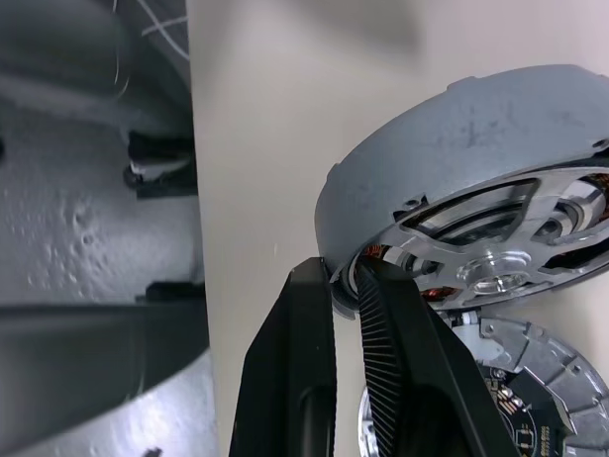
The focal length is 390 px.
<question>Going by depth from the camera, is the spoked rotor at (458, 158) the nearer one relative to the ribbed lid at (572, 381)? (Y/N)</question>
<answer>Y</answer>
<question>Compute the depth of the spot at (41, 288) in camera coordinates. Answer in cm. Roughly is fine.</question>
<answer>Roughly 81 cm from the viewpoint.</answer>
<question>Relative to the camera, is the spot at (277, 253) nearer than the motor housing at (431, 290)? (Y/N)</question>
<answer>N</answer>
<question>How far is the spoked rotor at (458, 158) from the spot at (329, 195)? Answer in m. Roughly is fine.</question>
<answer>roughly 0.03 m</answer>
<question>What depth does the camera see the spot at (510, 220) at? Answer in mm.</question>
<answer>The camera is 92 mm from the spot at (510, 220).</answer>
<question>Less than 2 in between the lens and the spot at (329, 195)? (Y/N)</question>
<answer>N</answer>
